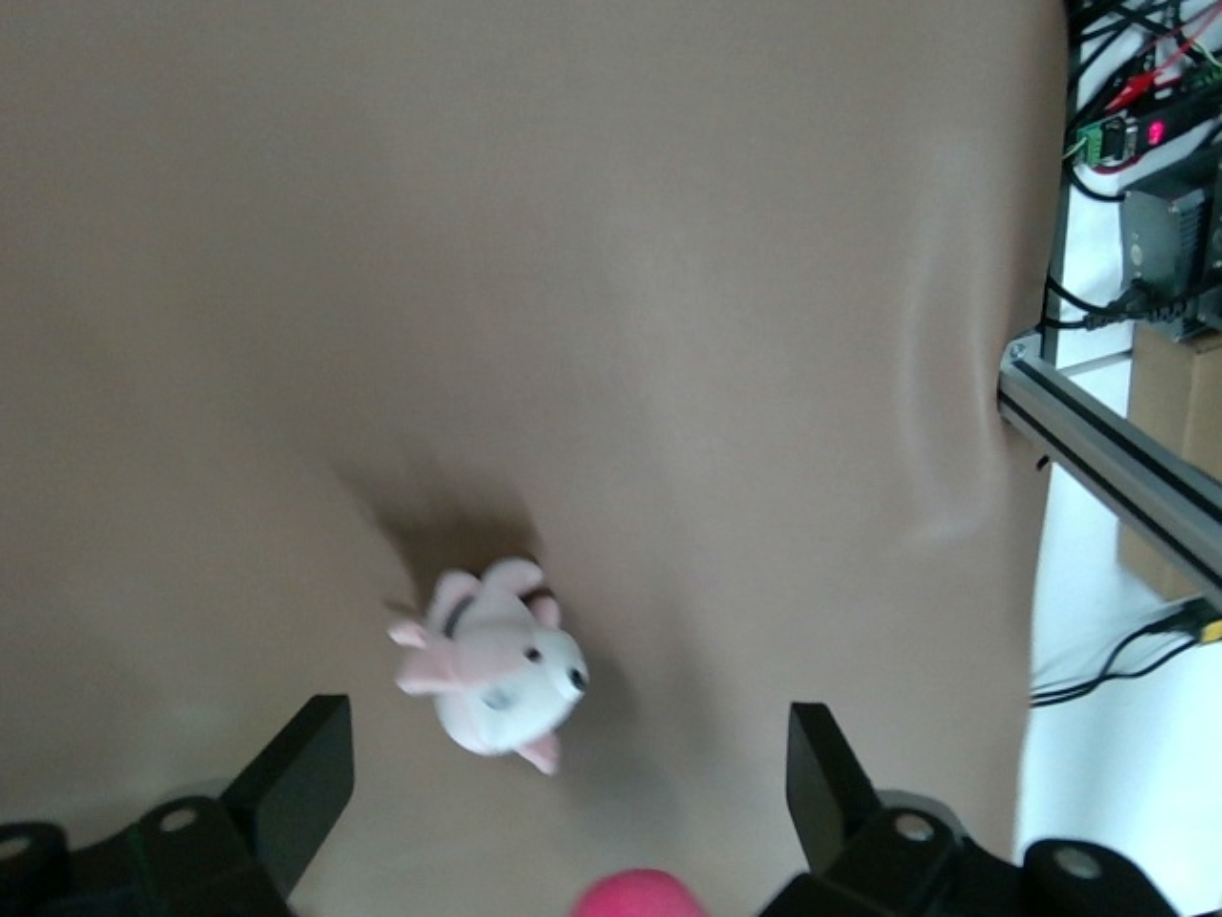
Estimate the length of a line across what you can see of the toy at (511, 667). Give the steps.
Real size ≈ 14.6 cm
Opposite edges: (433, 592), (564, 718)
Size in pixels = √((564 − 433)² + (718 − 592)²) = 182 px
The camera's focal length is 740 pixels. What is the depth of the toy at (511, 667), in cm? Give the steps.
Depth = focal length × real size ÷ size in pixels = 740 × 14.6 ÷ 182 = 59.4 cm
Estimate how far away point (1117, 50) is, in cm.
49.8
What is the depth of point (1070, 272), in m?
0.578
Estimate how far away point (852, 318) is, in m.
0.552
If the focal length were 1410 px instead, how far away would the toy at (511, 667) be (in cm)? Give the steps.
Depth = focal length × real size ÷ size in pixels = 1410 × 14.6 ÷ 182 = 113.1 cm
